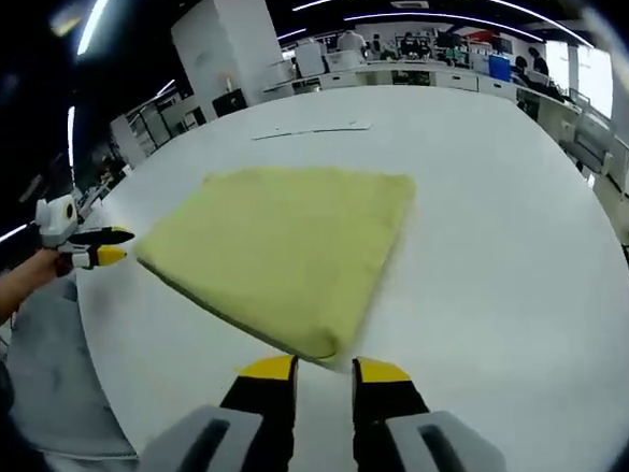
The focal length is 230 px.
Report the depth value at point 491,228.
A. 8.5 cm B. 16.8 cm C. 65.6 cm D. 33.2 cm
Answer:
B
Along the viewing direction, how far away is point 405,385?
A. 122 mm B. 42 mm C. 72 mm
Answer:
C
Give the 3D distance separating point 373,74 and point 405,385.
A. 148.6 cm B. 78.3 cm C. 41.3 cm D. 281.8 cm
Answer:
D
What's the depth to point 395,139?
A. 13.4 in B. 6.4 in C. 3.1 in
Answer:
A
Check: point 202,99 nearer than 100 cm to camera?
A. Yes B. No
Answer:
B
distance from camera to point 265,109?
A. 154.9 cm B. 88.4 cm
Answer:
B
